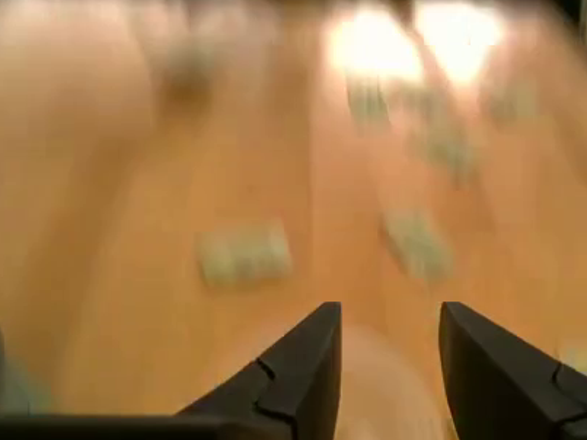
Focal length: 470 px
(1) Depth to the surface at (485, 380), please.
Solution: Roughly 72 mm.
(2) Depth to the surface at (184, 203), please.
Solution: Roughly 350 mm.
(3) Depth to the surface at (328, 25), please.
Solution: Roughly 543 mm.
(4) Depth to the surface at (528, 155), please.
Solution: Roughly 398 mm.
